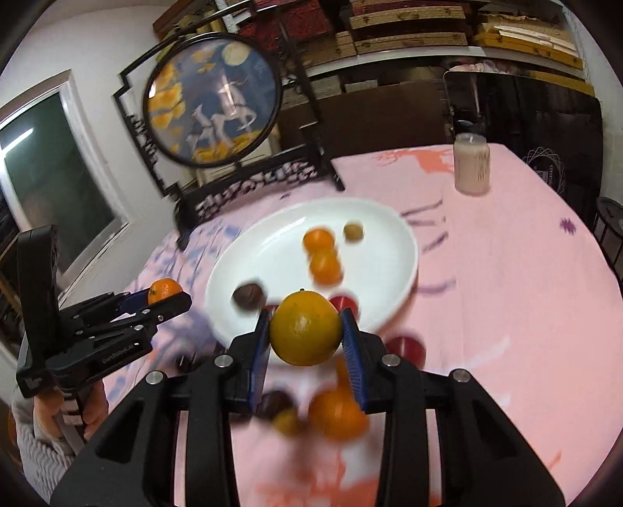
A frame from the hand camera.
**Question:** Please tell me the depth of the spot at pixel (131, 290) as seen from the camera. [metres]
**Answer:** 0.425 metres

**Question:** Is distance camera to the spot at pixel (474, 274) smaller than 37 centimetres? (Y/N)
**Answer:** Y

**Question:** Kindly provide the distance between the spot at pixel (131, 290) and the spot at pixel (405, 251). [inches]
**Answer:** 21.2 inches

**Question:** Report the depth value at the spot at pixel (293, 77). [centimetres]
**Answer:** 38.3 centimetres

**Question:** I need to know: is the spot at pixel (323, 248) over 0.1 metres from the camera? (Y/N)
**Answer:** Y

